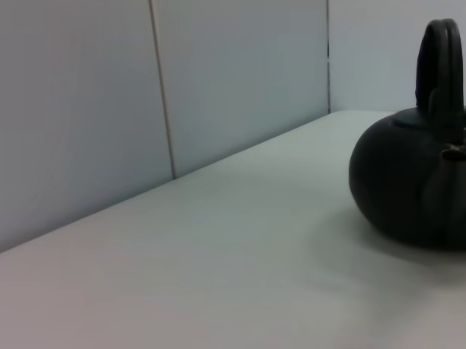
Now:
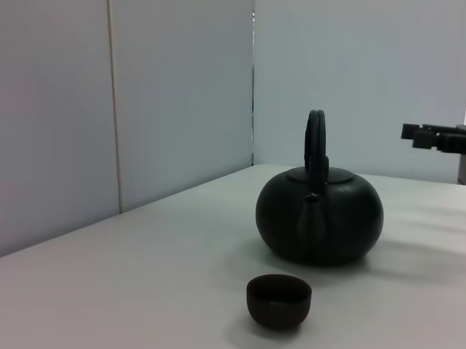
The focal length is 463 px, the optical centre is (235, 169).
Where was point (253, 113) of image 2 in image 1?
[327, 50]
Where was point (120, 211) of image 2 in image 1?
[174, 177]
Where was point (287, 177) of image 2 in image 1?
[395, 123]
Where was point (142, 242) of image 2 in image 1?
[199, 217]
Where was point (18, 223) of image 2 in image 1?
[47, 199]
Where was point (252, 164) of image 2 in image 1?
[329, 112]
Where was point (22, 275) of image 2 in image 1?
[48, 268]
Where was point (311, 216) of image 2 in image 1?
[449, 181]
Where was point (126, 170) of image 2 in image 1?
[177, 127]
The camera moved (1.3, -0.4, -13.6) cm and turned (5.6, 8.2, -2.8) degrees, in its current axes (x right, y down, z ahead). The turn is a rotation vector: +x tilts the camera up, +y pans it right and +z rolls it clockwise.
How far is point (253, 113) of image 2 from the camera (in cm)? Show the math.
Match in image 1: (327, 50)
Lens distortion: small
Without the rotation = (327, 50) rotated by (-5.6, -8.2, 2.8) degrees = (263, 102)
Disparity in y = 102 - 113 = -11 px
Pixels from centre = 102 - 169 = -67 px
Depth = (focal length * move down - pixels from centre * move ahead) / disparity = (463 * (-0.4) - (-67) * (-13.6)) / (-11) = (-185.2 - 911.2) / (-11) = -1096.4 / (-11) = 99.7 cm
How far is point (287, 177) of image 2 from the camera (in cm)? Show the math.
Match in image 1: (395, 123)
Lens distortion: small
Without the rotation = (395, 123) rotated by (-5.6, -8.2, 2.8) degrees = (324, 175)
Disparity in x = 324 - 287 = 37 px
Pixels from centre = 324 - 235 = 89 px
Depth = (focal length * move right - pixels from centre * move ahead) / disparity = (463 * 1.3 - 89 * (-13.6)) / 37 = (601.9 - (-1210.4)) / 37 = 1812.3 / 37 = 49.0 cm
